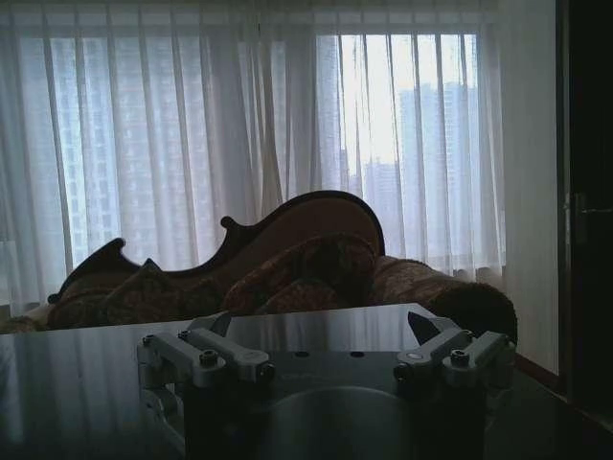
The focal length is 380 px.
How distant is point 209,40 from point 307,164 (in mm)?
1024

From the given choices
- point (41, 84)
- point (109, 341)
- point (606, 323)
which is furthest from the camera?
point (41, 84)

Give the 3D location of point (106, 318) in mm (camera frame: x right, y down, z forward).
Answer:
(-787, 354, 1498)

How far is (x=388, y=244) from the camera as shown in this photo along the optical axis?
8.653ft

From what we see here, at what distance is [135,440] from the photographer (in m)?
0.321

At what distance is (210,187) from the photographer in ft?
8.052

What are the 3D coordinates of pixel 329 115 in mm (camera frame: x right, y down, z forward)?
(190, -789, 2554)

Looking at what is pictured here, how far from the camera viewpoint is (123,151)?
240.5 centimetres

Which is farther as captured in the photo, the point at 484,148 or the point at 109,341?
the point at 484,148

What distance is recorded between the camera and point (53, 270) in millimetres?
2403

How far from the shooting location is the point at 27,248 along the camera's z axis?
7.836 feet

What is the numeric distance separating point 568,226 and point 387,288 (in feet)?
3.037

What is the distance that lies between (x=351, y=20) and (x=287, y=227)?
5.252 ft

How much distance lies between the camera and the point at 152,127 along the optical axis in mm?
2417

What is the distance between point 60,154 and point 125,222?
580mm

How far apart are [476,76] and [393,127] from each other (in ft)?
2.349

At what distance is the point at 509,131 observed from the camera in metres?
2.091

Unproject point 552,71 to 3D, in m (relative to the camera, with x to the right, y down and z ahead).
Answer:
(1.169, -0.746, 1.734)

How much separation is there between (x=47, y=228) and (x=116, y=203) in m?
0.462

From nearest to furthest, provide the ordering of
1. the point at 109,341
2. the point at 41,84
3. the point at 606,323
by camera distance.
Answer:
1. the point at 109,341
2. the point at 606,323
3. the point at 41,84

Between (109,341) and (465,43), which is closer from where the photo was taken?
(109,341)

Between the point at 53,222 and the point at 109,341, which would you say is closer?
the point at 109,341

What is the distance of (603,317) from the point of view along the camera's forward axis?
1.670 metres
